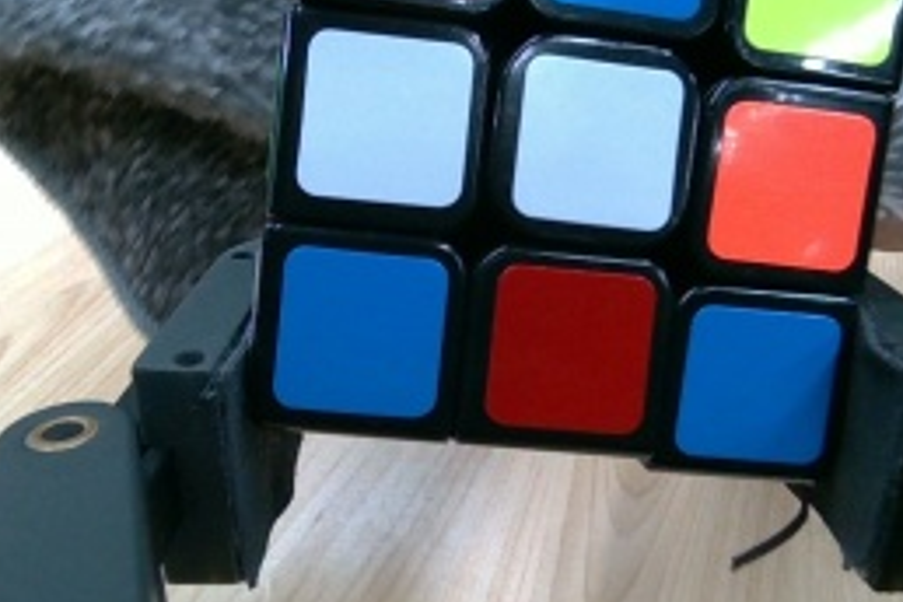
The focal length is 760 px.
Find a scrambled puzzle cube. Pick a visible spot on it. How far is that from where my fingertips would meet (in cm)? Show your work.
Where the fingertips would meet: pixel (516, 320), depth ≈ 11.2 cm
Scrambled puzzle cube: pixel (593, 47), depth ≈ 7.5 cm
Ahead = object depth - fingertip depth = 7.5 - 11.2 = -3.7 cm
Right of the fingertips ≈ 0.4 cm
Down from the fingertips ≈ -2.9 cm
Straight-line distance = √(ahead² + right² + down²) = √((-3.7)² + 0.4² + (-2.9)²) = 4.7 cm
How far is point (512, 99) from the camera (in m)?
0.076
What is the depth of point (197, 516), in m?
0.075
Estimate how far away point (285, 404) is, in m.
0.080
